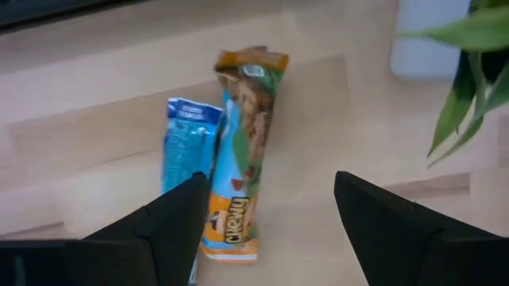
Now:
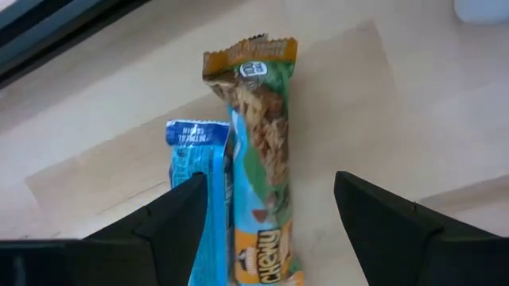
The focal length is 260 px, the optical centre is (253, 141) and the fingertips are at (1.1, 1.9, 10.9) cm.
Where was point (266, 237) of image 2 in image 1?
[237, 203]
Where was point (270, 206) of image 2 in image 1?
[246, 179]
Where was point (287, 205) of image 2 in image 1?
[257, 181]
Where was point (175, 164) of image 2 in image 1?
[171, 134]
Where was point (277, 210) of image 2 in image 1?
[252, 183]
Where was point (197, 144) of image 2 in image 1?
[194, 120]
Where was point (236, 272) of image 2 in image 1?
[206, 231]
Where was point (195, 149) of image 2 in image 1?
[191, 124]
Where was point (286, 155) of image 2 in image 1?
[265, 140]
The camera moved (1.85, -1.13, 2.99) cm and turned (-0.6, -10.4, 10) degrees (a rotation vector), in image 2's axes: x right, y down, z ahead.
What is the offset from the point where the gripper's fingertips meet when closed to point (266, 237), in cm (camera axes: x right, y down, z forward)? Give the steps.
Same point in image 1: (237, 203)
Lens distortion: small
Without the rotation = (237, 203) rotated by (0.6, 10.4, -10) degrees = (295, 198)
Parallax in y = 198 − 237 = -39 px
Pixels from centre = 198 − 141 = 57 px
Depth = (focal length × move down − pixels from centre × move ahead) / parallax = (260 × (-1.13) − 57 × 2.99) / (-39) = (-293.8 − 170.43) / (-39) = -464.23 / (-39) = 11.9 cm
Right of the camera = (x − centre x) × depth / focal length = (266 − 253) × 11.9 / 260 = 0.6 cm
Down from the camera = (y − centre y) × depth / focal length = (237 − 141) × 11.9 / 260 = 4.4 cm
Offset = (right, down, depth) − fingertips = (0.6, 4.4, 11.9) − (1.1, 1.9, 10.9) = (-0.5, 2.5, 1.0) cm
Between the fingers? no
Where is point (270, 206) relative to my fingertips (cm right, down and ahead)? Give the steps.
Same point in image 1: (246, 179)
Lens distortion: small
Without the rotation = (246, 179) rotated by (0.6, 10.4, -10) degrees = (300, 173)
Parallax in y = 173 − 206 = -33 px
Pixels from centre = 173 − 141 = 32 px
Depth = (focal length × move down − pixels from centre × move ahead) / parallax = (260 × (-1.13) − 32 × 2.99) / (-33) = (-293.8 − 95.68) / (-33) = -389.48 / (-33) = 11.8 cm
Right of the camera = (x − centre x) × depth / focal length = (270 − 253) × 11.8 / 260 = 0.8 cm
Down from the camera = (y − centre y) × depth / focal length = (206 − 141) × 11.8 / 260 = 3.0 cm
Offset = (right, down, depth) − fingertips = (0.8, 3.0, 11.8) − (1.1, 1.9, 10.9) = (-0.3, 1.1, 0.9) cm
Between the fingers? maybe
